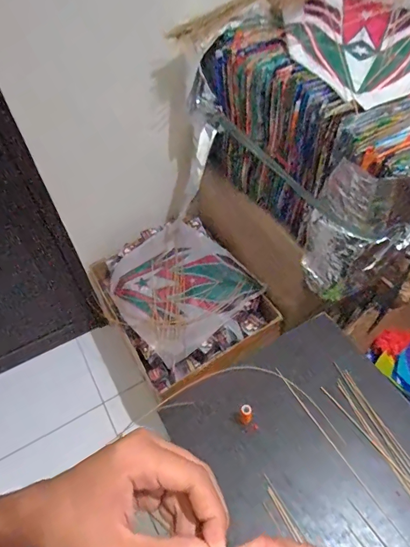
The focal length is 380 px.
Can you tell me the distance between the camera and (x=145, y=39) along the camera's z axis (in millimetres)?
1229

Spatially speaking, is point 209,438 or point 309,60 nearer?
point 209,438

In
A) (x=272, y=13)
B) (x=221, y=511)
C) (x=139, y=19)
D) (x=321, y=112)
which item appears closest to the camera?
(x=221, y=511)

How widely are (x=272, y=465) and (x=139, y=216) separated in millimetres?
1024

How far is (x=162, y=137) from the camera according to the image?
4.006 ft

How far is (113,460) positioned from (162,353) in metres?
0.867

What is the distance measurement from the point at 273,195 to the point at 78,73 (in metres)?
0.701

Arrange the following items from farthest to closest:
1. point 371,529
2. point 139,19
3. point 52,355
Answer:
1. point 52,355
2. point 139,19
3. point 371,529

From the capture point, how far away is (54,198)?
1064 mm

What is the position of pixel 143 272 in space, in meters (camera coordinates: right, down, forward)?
(-0.201, -0.003, 1.248)

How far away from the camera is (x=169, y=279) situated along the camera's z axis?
121.0cm

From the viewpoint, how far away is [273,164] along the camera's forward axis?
0.911 metres

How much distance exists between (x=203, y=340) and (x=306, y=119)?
2.152ft

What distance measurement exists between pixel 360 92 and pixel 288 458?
65.4 centimetres

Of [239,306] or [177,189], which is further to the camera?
[177,189]

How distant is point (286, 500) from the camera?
0.605m

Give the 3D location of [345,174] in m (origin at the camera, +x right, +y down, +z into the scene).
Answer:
(0.257, -0.181, 0.696)

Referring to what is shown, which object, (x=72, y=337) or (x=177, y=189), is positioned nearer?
(x=177, y=189)

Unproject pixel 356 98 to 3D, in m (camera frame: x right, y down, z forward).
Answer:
(0.270, -0.313, 0.678)

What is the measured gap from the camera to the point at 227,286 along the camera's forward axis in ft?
3.857

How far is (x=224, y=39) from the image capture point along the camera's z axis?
0.878 meters

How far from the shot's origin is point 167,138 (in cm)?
122.7

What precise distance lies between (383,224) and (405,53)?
0.335 meters
